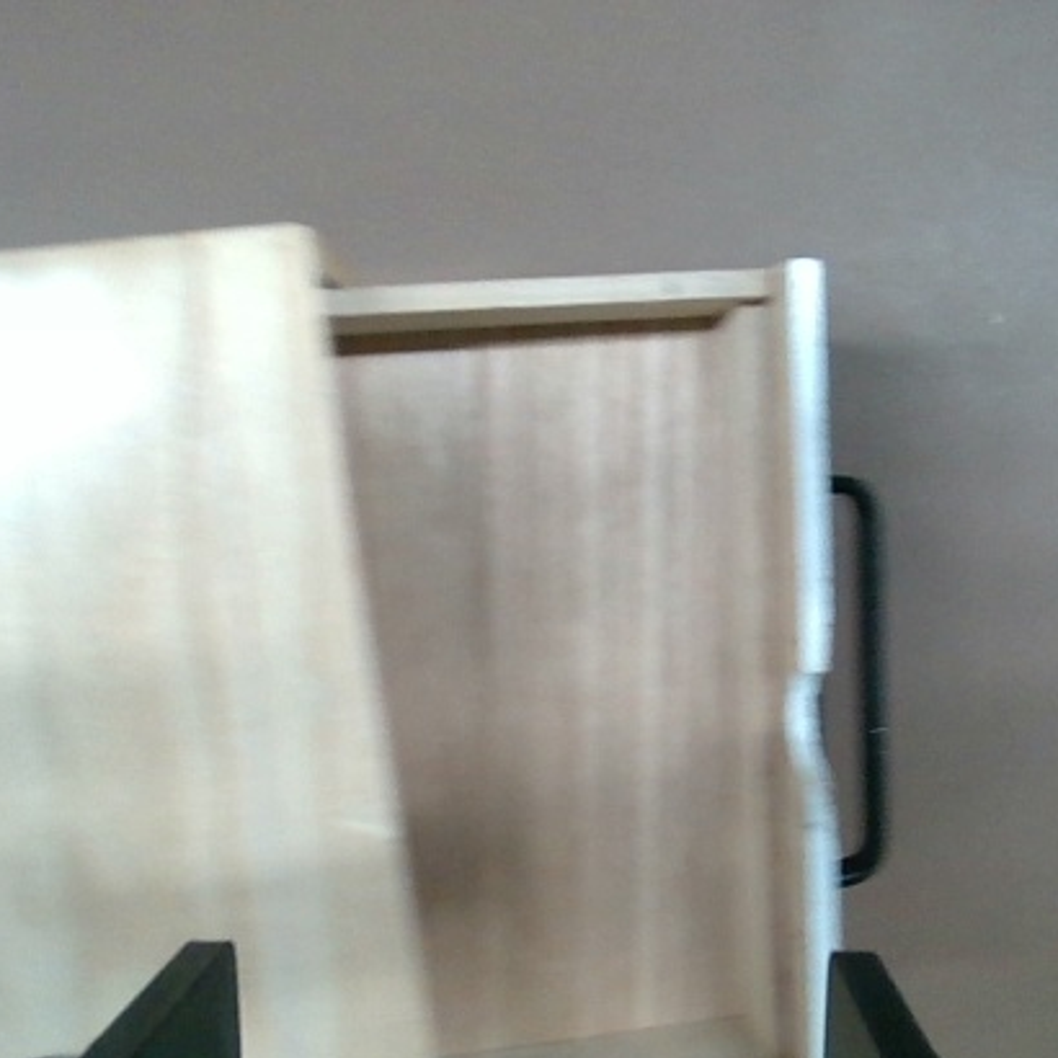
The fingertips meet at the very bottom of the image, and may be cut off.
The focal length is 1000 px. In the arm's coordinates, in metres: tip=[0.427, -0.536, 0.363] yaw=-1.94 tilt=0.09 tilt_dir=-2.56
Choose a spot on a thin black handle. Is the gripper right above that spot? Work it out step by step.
Thin black handle: pixel (860, 863)
Going straight down, the gripper lands at: (524, 682)
Gap right in the picture ≈ 0.183 m
Gap up in the picture ≈ -0.123 m
Picture right, in the arm's axes = (cos(yaw), sin(yaw)) = (cos(-1.94), sin(-1.94)) = (-0.361, -0.933)
Picture up, in the arm's axes = (-sin(yaw), cos(yaw)) = (0.933, -0.361)
Move = gap right × picture right + gap up × picture up = 0.183 × (-0.361, -0.933) + (-0.123) × (0.933, -0.361) = (-0.181, -0.126) m
Target = tip + move = (0.427, -0.536) + (-0.181, -0.126) = (0.246, -0.662) m
Length of the move = √((-0.181)² + (-0.126)²) = 0.221 m
Lined up (within 0.02 m)? 0.221 ≥ 0.02, so no
